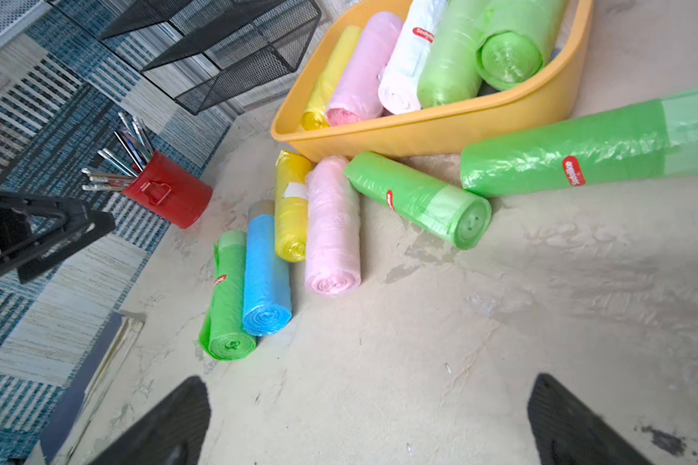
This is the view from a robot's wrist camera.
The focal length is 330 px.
Q: Would a rule saying the gripper must be to the left of the green roll at pixel (452, 212), in the camera's view, be satisfied?
A: yes
Q: A stop to keep the green roll at pixel (452, 212) from being dragged toward the gripper should go on which side of the green roll at pixel (452, 212), left or right, in the camera's view?
A: left
